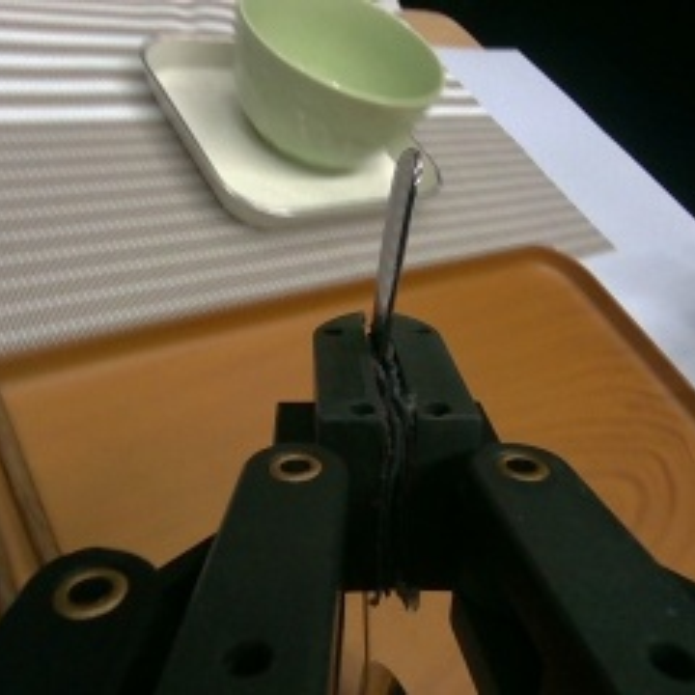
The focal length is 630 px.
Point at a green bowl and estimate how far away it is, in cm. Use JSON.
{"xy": [357, 99], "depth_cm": 30.4}
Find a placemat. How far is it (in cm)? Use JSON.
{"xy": [13, 224], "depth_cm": 26.9}
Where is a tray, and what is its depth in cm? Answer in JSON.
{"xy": [140, 406], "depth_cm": 23.6}
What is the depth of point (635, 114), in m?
1.03
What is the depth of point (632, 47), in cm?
103.6
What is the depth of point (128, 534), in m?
0.21
